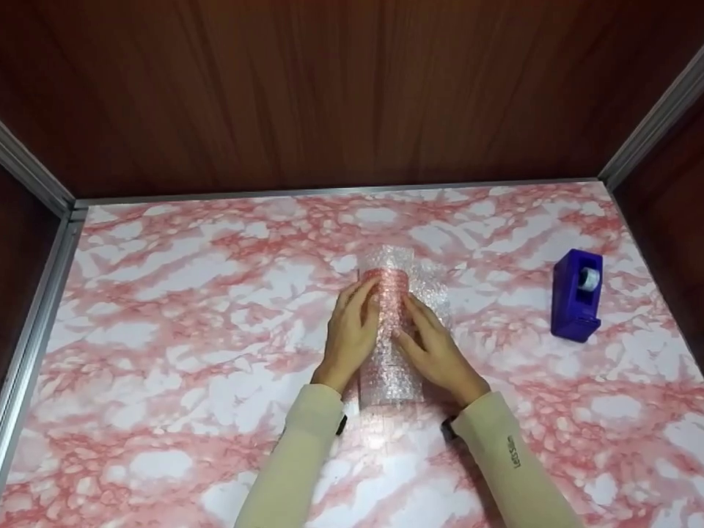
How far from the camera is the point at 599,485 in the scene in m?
0.558

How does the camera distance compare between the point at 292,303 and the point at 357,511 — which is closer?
the point at 357,511

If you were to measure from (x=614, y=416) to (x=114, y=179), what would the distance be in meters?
1.019

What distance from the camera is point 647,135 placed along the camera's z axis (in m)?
0.757

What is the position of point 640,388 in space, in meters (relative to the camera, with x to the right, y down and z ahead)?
(0.491, 0.211, 0.626)

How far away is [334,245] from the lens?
2.492 feet

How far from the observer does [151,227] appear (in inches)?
30.69

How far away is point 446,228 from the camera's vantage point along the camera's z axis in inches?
30.91

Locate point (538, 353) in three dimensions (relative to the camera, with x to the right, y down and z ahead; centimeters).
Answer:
(32.6, 15.6, 65.4)

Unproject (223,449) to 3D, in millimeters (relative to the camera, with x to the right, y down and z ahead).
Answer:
(-190, 276, 583)

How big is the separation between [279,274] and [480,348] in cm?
38.6

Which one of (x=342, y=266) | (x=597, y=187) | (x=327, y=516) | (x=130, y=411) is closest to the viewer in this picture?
(x=327, y=516)

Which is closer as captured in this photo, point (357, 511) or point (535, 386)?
point (357, 511)

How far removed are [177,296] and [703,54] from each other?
99.3cm

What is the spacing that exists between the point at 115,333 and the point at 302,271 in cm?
32.6

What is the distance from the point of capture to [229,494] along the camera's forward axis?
55.5cm

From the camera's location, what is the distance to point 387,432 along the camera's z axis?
0.596m

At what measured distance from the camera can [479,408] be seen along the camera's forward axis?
506mm

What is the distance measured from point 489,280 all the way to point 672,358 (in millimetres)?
342

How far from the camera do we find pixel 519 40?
599mm

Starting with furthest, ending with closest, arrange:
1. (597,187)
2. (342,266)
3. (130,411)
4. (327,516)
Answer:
1. (597,187)
2. (342,266)
3. (130,411)
4. (327,516)

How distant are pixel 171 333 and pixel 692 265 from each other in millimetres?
971
